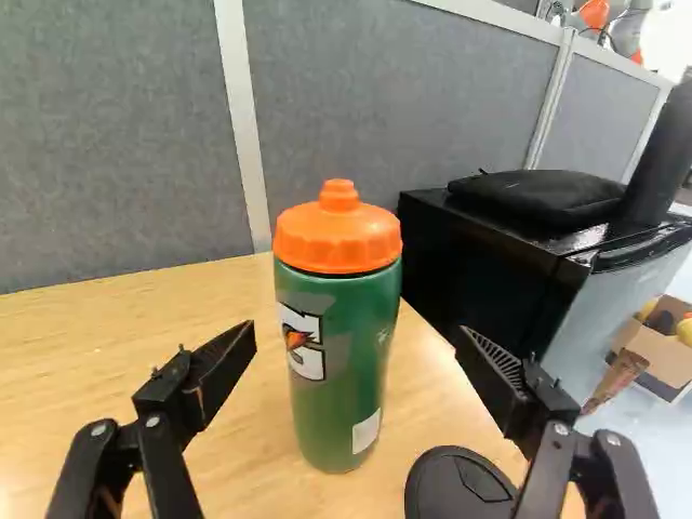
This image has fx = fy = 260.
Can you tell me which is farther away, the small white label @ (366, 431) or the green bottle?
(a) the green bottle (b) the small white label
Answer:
b
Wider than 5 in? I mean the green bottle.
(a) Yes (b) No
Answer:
b
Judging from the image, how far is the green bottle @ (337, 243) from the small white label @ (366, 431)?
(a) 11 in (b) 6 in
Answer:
b
